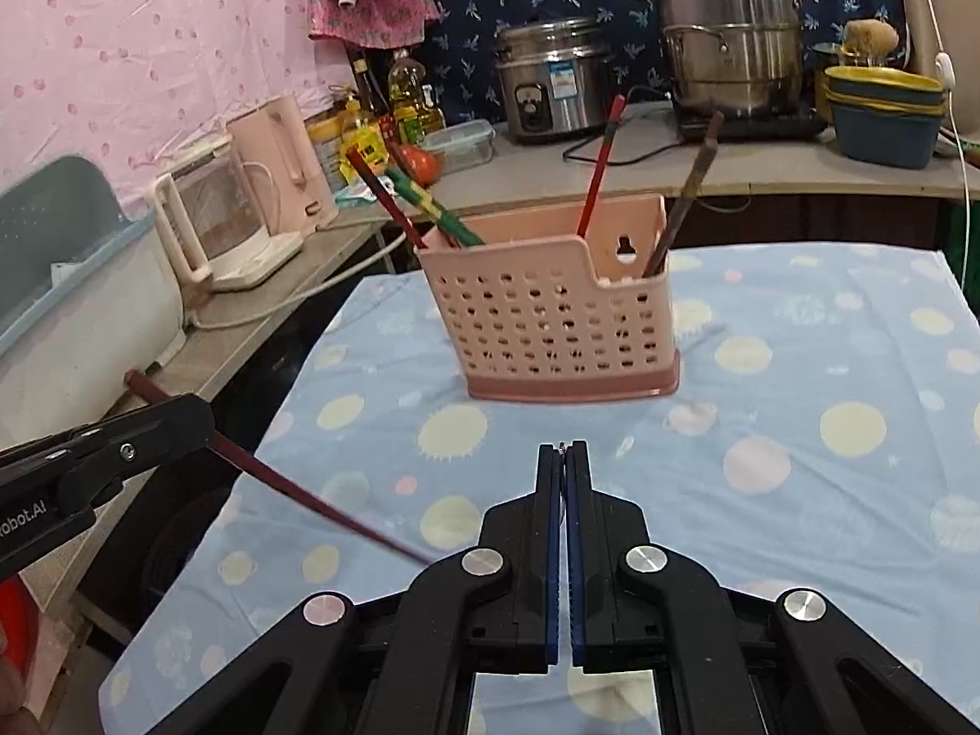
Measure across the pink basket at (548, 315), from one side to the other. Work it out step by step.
True size ≈ 16.0 cm
Edges: (539, 207), (560, 402)
Size in the image = √((560 − 539)² + (402 − 207)²) = 196 px
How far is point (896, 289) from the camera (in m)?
0.45
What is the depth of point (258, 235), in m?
0.67
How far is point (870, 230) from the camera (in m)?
0.77
